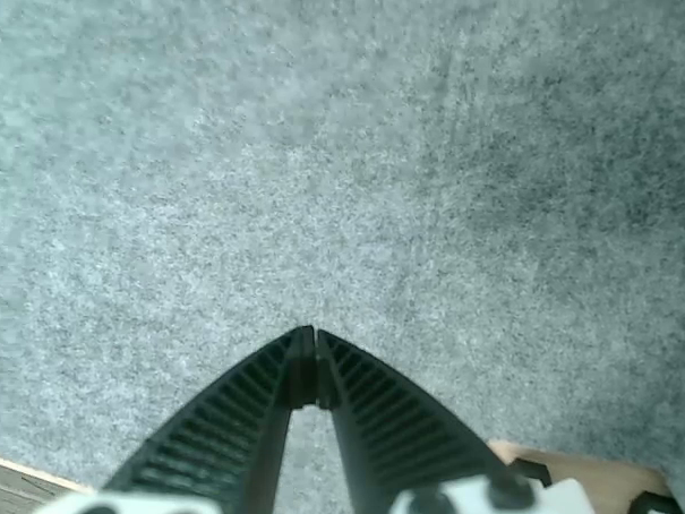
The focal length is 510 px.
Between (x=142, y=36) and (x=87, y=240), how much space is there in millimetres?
102

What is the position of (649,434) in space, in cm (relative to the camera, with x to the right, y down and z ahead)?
(13.1, 7.5, 21.8)

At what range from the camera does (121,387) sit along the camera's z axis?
267 millimetres

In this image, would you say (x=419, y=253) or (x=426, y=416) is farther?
(x=419, y=253)

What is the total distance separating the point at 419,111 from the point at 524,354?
114 mm

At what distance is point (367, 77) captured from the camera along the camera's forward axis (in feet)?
0.72

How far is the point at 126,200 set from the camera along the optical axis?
251mm

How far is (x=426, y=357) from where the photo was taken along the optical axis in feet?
0.76

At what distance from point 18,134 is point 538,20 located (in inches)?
9.78

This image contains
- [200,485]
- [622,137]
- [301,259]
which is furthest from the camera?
[301,259]

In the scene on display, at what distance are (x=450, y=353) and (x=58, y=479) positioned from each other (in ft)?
0.73

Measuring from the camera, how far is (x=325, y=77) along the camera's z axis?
224 mm

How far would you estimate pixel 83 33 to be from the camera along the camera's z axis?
24.3 cm

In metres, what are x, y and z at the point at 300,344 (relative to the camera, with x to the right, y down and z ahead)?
(-0.010, 0.021, 0.125)

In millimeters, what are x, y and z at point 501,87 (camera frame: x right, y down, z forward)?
(65, -70, 211)

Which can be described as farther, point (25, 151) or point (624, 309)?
point (25, 151)

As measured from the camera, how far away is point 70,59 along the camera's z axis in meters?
0.25

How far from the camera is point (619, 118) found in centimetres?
20.4

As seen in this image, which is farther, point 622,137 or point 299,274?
point 299,274

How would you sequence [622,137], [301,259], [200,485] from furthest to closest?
[301,259], [622,137], [200,485]

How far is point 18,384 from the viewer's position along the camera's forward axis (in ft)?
0.92

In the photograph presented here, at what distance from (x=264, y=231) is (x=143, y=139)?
0.240 ft

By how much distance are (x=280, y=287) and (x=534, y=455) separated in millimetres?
138
